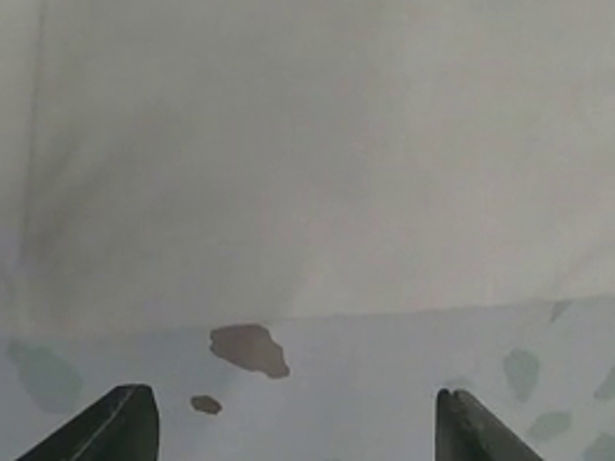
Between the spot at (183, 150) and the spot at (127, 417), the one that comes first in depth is the spot at (127, 417).
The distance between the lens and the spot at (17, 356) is 20.0 cm.
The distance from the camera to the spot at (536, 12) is 18.3 cm.
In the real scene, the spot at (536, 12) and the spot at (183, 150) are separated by 7.6 cm, point to point.
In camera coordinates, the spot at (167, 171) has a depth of 18.6 cm.
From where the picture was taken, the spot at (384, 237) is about 20.0 cm away.
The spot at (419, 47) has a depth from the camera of 18.2 cm.
